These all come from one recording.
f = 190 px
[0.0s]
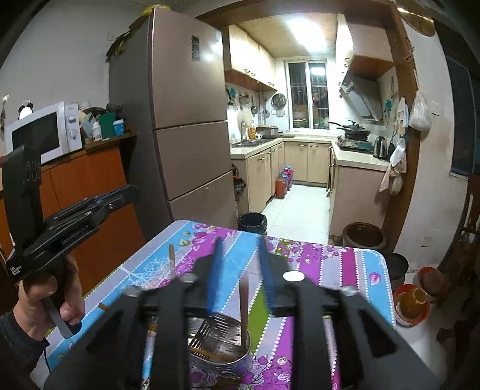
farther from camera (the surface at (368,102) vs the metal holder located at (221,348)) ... the surface at (368,102)
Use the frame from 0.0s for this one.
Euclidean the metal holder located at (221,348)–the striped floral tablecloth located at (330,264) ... 35 cm
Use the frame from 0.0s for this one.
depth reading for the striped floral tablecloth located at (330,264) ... 44 cm
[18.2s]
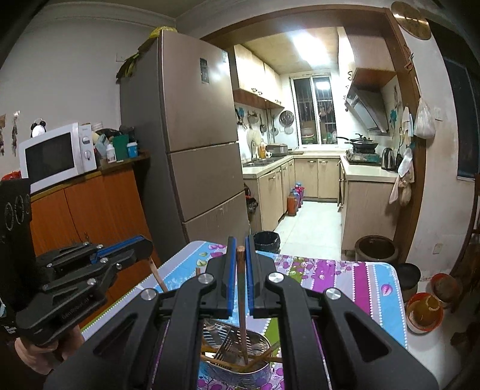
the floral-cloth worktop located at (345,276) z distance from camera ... 44 cm
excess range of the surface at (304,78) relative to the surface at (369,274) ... 234 cm
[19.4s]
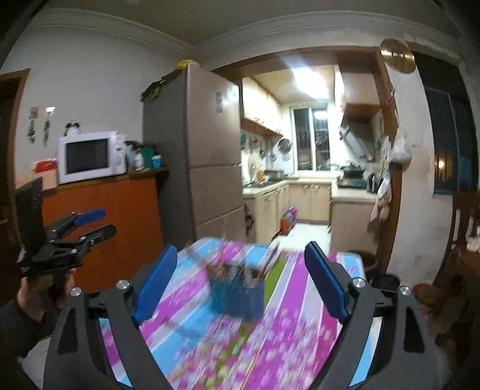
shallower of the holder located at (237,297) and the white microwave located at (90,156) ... the holder
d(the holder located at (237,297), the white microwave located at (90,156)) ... 95 cm
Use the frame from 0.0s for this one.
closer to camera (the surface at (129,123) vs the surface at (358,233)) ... the surface at (129,123)
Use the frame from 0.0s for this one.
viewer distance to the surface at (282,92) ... 287 cm
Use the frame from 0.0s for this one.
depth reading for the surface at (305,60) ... 246 cm
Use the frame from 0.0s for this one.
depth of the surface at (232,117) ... 235 cm
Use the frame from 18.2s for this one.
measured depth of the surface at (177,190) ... 84 cm
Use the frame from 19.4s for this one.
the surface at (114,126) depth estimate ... 109 cm
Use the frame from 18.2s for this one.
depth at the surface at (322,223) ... 225 cm
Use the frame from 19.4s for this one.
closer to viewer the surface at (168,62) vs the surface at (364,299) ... the surface at (364,299)
